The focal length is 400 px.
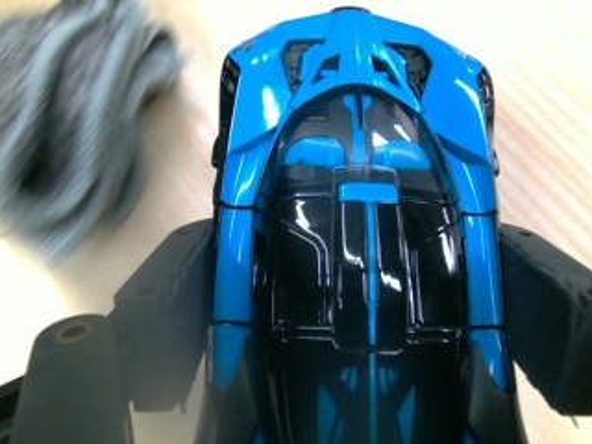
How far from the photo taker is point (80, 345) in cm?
5.7

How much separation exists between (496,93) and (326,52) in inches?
3.54

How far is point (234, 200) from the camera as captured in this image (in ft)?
0.263

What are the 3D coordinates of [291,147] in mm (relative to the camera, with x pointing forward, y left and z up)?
(83, 1, 15)

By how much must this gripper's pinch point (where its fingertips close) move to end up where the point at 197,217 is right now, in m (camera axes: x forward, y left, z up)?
(0.028, 0.047, 0.008)

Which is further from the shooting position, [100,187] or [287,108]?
[100,187]

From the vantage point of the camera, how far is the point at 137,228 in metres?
0.140

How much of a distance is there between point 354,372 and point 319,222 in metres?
0.028

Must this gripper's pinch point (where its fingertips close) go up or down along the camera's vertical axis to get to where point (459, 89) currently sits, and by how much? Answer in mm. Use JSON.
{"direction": "up", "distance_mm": 34}

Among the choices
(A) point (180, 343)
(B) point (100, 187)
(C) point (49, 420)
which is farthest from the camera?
(B) point (100, 187)

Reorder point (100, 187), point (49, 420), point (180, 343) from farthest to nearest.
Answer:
point (100, 187), point (180, 343), point (49, 420)

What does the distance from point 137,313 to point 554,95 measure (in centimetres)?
15.8

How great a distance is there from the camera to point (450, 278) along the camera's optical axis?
0.075m

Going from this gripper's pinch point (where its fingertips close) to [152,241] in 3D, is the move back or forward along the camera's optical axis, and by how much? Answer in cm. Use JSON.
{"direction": "forward", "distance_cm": 2.6}

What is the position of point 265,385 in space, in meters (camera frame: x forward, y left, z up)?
(0.073, 0.005, -0.030)

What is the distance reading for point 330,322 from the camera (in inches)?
2.83

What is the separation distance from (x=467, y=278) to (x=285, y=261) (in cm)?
3.5

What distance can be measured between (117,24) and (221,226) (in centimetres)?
9.4

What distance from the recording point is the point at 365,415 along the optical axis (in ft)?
0.224

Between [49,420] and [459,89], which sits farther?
[459,89]

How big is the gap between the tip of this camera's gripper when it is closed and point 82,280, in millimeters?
89

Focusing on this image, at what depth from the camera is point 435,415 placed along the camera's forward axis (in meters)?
0.070

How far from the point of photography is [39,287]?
13.6 cm

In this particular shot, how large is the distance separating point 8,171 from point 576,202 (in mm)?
182

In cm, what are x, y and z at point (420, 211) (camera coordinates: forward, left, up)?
(7.7, -2.4, 0.2)

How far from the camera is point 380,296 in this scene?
71 mm

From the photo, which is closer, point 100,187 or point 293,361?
point 293,361
